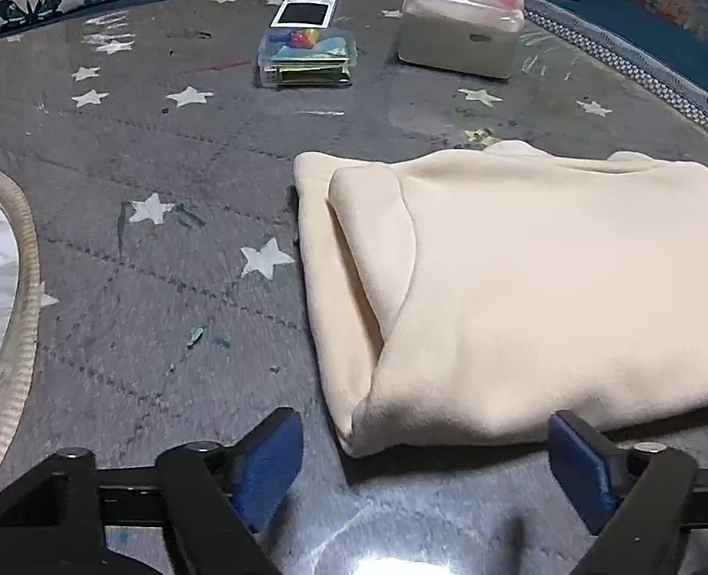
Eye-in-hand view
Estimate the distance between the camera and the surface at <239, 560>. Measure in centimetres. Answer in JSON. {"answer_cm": 6.9}
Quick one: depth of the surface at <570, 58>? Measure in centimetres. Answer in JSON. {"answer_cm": 47.0}
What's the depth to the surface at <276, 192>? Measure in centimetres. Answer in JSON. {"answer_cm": 29.6}
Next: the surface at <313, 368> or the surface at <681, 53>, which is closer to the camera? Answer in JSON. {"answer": "surface at <313, 368>"}
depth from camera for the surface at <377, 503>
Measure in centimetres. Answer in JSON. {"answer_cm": 18.2}
